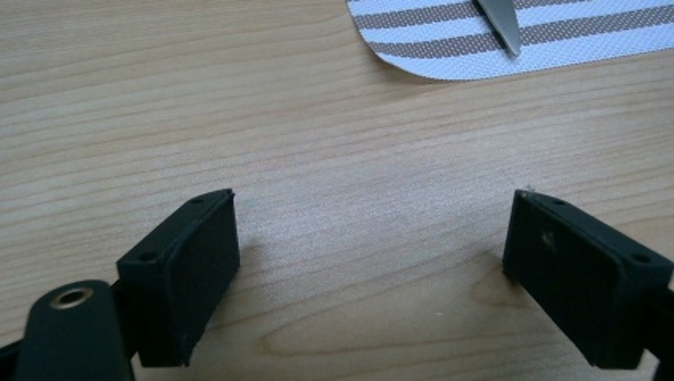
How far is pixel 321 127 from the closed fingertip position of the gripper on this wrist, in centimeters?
3.7

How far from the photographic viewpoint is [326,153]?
0.400ft

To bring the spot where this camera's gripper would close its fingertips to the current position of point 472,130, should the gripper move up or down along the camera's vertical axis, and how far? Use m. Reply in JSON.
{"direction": "up", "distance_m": 0.030}

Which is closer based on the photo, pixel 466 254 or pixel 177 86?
pixel 466 254

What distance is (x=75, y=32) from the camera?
0.496 ft

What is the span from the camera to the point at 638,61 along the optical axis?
0.470ft

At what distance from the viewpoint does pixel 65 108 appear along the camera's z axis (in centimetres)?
13.1

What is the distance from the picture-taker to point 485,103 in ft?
0.434

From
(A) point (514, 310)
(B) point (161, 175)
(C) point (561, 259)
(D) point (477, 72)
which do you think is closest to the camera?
(C) point (561, 259)

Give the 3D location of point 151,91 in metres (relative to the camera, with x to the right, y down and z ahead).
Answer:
(-0.073, -0.039, 0.135)

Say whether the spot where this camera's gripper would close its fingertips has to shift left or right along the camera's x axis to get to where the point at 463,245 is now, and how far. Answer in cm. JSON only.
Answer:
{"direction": "right", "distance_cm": 2.9}

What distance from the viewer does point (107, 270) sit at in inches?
4.04

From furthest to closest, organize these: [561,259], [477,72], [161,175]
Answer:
[477,72]
[161,175]
[561,259]

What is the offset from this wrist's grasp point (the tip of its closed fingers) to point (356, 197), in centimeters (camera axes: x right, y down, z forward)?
(-0.3, -0.5, 0.0)

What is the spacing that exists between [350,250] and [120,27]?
0.144 m

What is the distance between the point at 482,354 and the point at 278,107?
0.346ft

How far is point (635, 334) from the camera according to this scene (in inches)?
2.42

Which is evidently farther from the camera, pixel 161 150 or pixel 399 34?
pixel 399 34

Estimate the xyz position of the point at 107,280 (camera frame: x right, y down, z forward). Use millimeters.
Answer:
(-68, 26, 101)

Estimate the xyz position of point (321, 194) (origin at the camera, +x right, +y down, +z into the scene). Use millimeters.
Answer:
(-5, 1, 115)

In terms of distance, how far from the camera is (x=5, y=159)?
0.121 metres

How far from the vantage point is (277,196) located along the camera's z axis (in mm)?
114

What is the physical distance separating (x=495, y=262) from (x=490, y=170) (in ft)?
0.108

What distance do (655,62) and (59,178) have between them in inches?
9.22

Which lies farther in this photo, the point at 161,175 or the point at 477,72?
the point at 477,72

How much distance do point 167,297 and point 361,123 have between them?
89mm

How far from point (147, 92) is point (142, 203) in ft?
0.162
